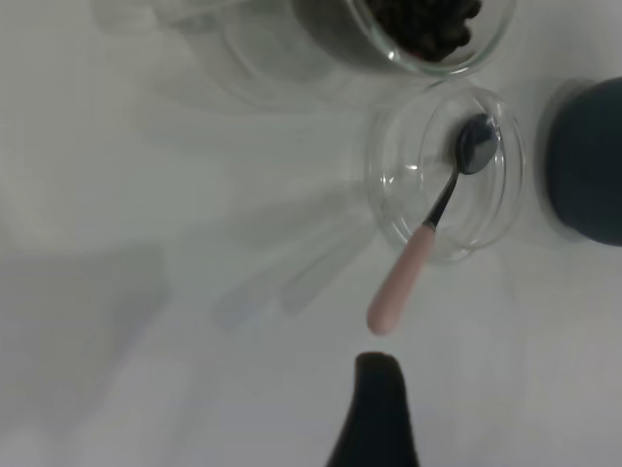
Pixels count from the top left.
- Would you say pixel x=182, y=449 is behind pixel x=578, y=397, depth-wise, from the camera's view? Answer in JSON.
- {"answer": false}
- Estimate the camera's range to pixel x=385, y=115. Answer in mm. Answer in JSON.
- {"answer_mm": 322}
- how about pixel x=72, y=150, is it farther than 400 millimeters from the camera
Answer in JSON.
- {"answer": false}
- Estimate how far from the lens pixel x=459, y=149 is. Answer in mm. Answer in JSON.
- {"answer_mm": 345}
